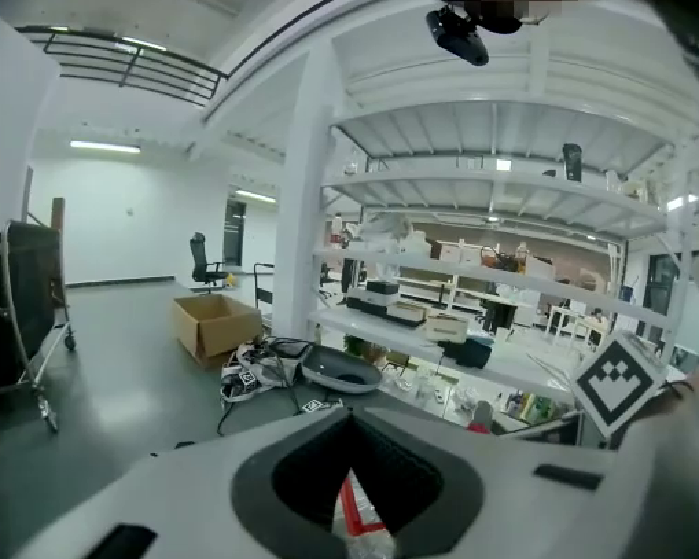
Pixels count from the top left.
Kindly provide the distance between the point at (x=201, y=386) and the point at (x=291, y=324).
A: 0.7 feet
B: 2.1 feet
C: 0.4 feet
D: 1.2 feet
B
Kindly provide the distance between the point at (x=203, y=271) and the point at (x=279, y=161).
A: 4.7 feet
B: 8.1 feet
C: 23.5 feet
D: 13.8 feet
B
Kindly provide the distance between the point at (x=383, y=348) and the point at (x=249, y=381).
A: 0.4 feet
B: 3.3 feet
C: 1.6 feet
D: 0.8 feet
B
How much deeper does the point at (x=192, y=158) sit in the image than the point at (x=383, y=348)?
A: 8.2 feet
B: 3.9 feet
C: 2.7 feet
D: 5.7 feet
D
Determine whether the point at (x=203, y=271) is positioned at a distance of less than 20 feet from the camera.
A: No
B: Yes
B
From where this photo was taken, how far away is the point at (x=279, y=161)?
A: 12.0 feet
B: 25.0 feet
A
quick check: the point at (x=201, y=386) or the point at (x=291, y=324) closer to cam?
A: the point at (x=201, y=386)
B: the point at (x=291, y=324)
A
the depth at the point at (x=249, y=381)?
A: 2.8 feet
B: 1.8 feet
A
